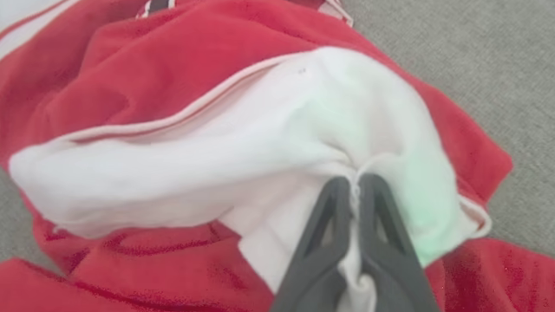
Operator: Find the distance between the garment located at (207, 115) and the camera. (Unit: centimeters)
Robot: 12.6 cm
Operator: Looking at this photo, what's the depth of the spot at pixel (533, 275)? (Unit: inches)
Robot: 6.0 in
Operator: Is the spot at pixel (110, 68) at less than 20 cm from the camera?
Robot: yes
